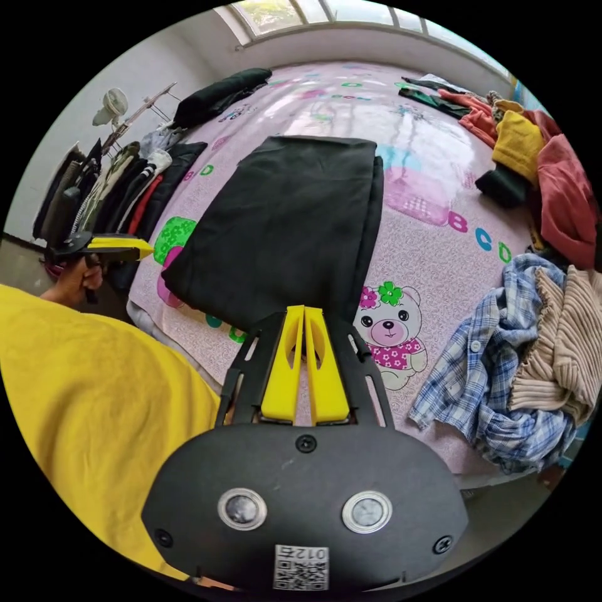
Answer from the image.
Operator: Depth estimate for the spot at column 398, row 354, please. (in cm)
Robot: Somewhere near 18.4 cm.
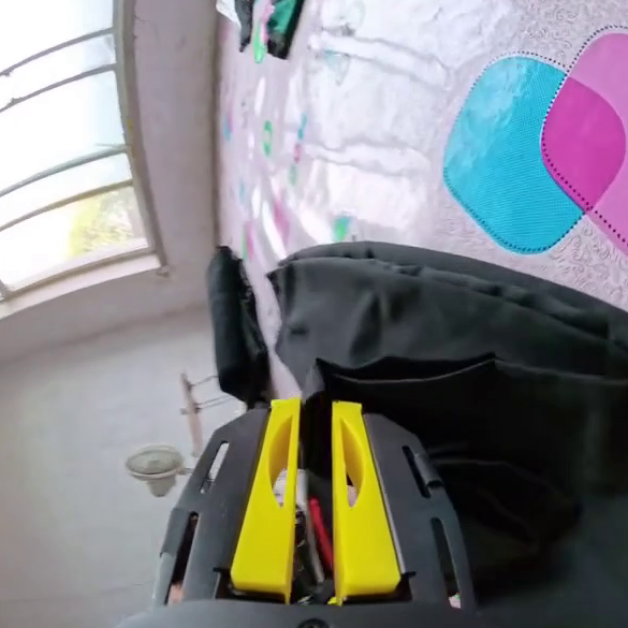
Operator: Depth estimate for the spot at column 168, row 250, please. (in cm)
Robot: Somewhere near 179.5 cm.
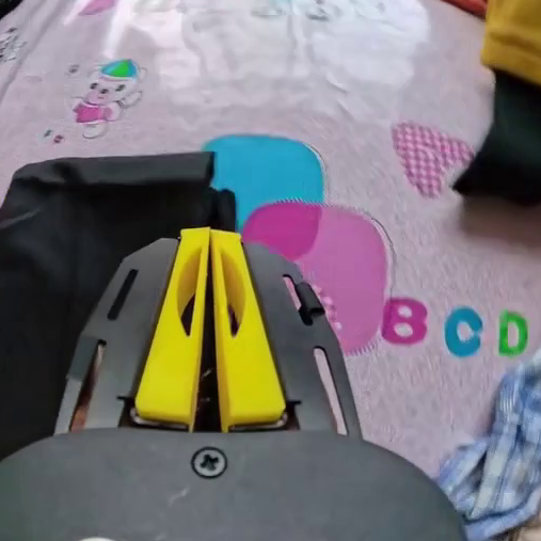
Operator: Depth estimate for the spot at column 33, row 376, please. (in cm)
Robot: Somewhere near 19.2 cm.
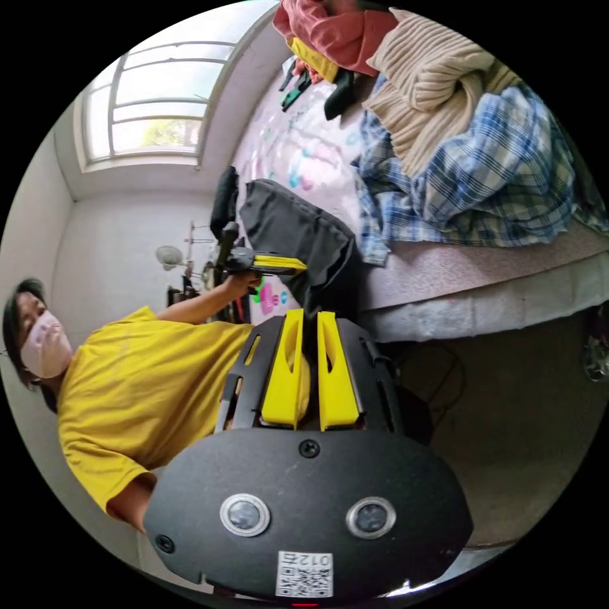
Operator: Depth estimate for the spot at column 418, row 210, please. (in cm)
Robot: Somewhere near 16.2 cm.
